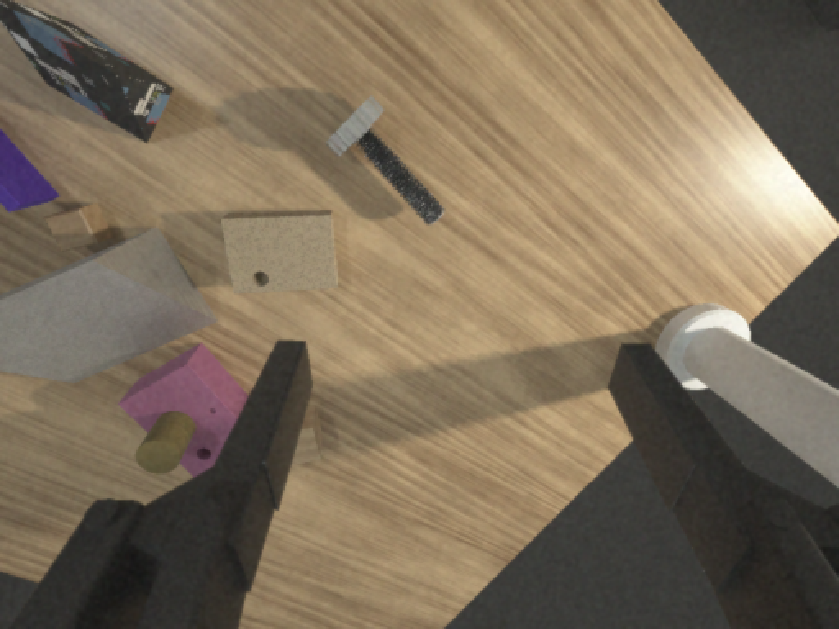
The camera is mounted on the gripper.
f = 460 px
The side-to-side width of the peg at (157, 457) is 3.1 centimetres.
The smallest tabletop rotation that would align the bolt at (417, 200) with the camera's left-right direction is 48 degrees.
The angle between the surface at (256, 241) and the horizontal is 0 degrees.
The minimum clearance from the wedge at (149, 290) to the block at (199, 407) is 1.1 centimetres.
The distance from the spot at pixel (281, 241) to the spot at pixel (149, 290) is 9.6 centimetres.
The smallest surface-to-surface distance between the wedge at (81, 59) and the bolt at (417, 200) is 11.1 centimetres.
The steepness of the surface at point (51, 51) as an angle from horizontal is 63 degrees.
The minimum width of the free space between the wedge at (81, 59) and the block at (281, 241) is 7.2 centimetres.
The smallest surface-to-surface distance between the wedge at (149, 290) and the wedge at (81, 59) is 6.1 centimetres.
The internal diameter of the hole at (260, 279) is 1.2 centimetres.
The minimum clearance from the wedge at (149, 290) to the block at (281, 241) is 3.3 centimetres.
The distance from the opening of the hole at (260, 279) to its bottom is 1.1 centimetres.
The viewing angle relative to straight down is 23 degrees.
